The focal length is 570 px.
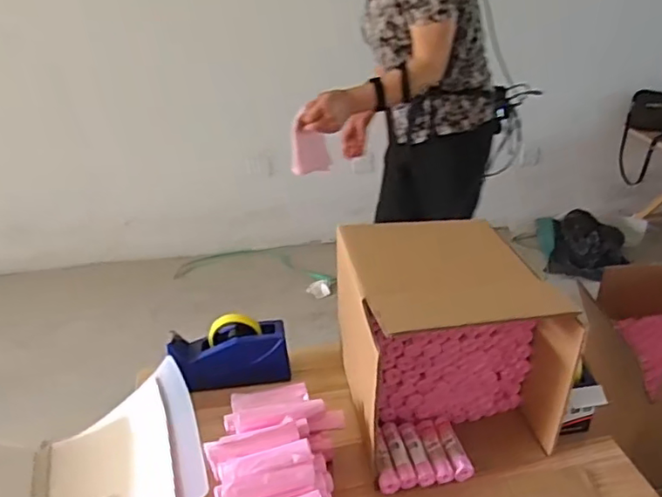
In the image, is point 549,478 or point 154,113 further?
point 154,113

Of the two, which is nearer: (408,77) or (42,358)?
(408,77)

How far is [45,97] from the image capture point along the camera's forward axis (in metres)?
2.605

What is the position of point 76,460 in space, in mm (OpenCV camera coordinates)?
(-394, 344, 972)

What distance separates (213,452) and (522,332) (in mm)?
508

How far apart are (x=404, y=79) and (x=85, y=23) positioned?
1585mm

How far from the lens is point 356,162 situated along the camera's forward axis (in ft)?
8.378

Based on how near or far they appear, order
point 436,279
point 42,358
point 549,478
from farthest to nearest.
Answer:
1. point 42,358
2. point 436,279
3. point 549,478

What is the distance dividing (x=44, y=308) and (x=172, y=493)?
79.44 inches

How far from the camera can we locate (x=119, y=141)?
2636 millimetres

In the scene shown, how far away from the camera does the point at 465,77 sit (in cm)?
149.0

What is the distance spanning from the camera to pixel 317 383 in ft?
3.535

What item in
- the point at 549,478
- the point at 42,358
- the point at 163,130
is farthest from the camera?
the point at 163,130

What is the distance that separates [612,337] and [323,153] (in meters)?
0.781

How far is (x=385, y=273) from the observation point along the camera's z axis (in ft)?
3.040

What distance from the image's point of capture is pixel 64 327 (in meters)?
2.456

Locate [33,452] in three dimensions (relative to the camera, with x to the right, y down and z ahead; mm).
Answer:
(-461, 334, 991)

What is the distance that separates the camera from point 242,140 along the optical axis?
8.185 ft

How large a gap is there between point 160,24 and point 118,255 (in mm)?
939

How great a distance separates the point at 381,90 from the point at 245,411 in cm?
85.7

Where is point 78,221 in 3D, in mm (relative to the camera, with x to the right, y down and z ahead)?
(-1001, -77, 2704)

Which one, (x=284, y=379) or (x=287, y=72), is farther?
(x=287, y=72)

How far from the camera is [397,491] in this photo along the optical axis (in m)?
0.805
